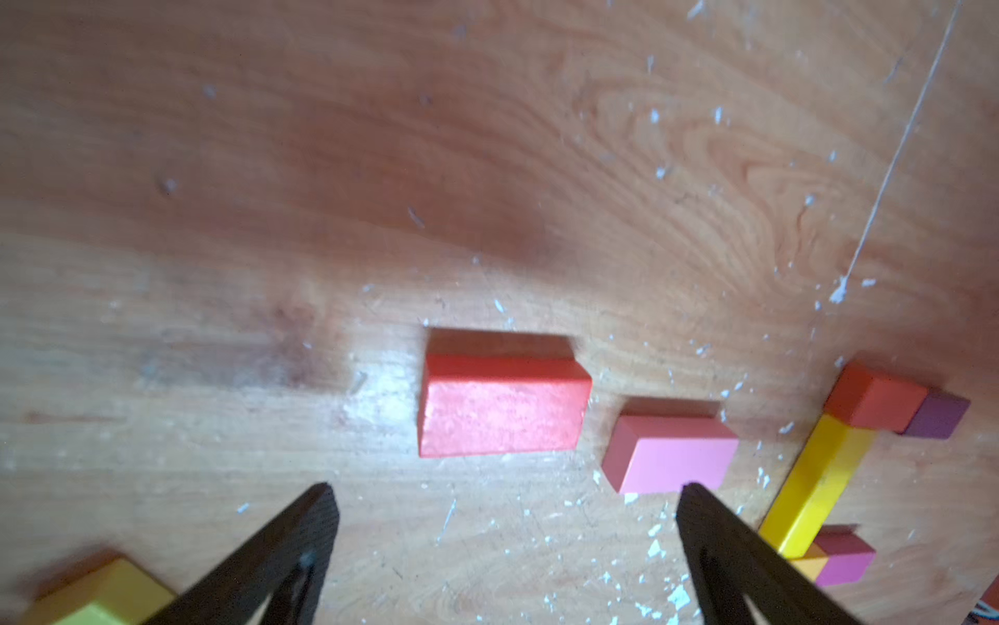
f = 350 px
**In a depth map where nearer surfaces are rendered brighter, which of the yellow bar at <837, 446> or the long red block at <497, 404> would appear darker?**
The yellow bar

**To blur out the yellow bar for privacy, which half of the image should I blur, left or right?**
Right

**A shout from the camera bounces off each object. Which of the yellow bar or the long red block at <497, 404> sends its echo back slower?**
The yellow bar

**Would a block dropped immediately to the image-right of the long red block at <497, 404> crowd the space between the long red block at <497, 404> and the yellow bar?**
Yes

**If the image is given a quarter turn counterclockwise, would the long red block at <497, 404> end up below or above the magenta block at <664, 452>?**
Below

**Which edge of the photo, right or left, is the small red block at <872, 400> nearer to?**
Right

